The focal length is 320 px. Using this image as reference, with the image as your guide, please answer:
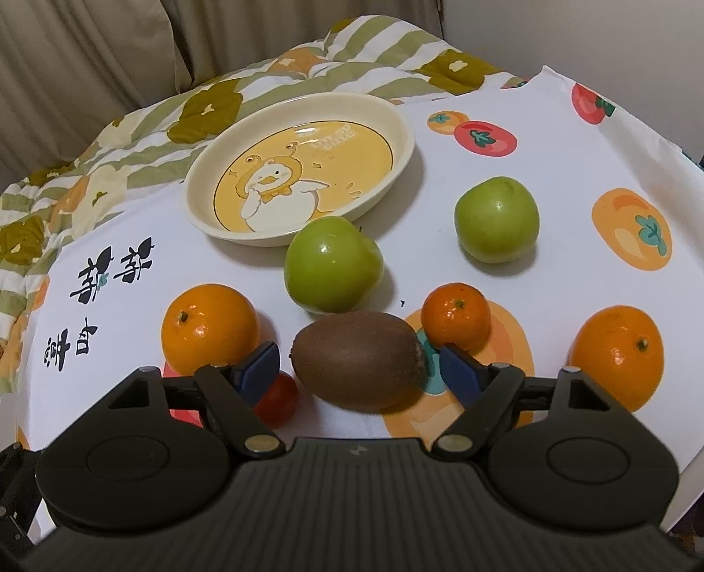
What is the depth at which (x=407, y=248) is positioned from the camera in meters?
0.22

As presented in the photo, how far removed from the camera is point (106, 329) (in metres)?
0.22

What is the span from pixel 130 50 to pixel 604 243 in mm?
1343

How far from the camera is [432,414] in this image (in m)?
0.15

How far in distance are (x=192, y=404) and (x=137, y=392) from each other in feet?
0.06

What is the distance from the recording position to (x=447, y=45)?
30.72 inches

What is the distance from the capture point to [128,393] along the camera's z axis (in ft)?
0.23

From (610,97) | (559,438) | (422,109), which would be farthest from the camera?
(610,97)

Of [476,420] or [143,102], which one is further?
[143,102]

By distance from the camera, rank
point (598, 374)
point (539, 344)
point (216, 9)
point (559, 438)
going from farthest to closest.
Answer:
point (216, 9) > point (539, 344) > point (598, 374) > point (559, 438)

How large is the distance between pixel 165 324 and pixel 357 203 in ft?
0.44

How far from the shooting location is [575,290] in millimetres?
176

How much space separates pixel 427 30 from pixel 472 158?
4.133 feet

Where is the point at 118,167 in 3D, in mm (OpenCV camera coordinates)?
(-693, -300, 738)

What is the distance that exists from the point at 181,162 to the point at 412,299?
737 millimetres

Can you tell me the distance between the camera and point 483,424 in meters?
0.06

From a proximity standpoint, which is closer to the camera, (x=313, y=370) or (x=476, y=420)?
(x=476, y=420)

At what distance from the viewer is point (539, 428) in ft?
0.18

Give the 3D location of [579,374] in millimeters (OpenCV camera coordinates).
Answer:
(66, 31, 78)

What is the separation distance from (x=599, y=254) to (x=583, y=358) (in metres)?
0.10

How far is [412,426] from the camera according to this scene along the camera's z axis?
5.98 inches

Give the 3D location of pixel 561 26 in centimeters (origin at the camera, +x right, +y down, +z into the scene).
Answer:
(54.7, -65.0, 55.5)

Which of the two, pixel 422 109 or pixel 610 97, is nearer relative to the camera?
pixel 422 109
